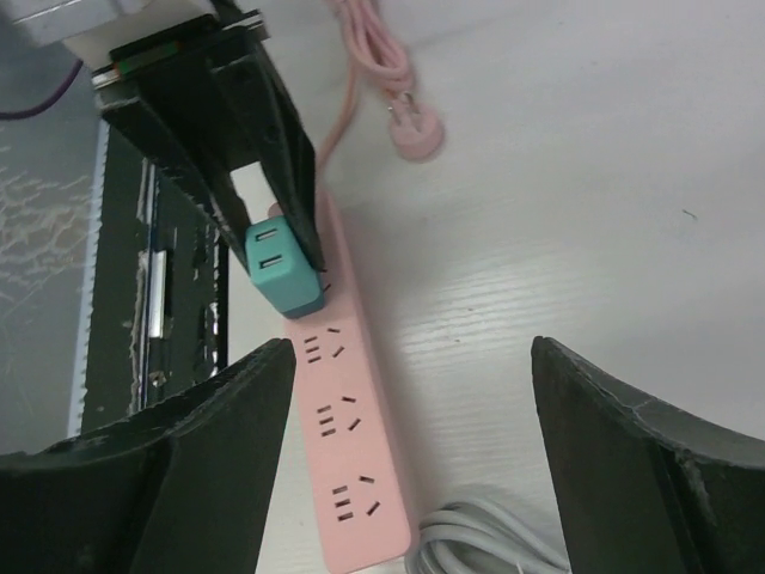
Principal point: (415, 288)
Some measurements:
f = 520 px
Estimate the position of the pink power strip with respect to the gripper's fingertips: three numbers x, y, z in centimetres, camera axes x forward, y right, z up.
[9.7, -2.3, -8.7]
If the camera's axes are x forward, y right, z up, what are the coordinates of the teal plug relative to the camera, in centimetres?
[26.7, -6.7, 0.4]
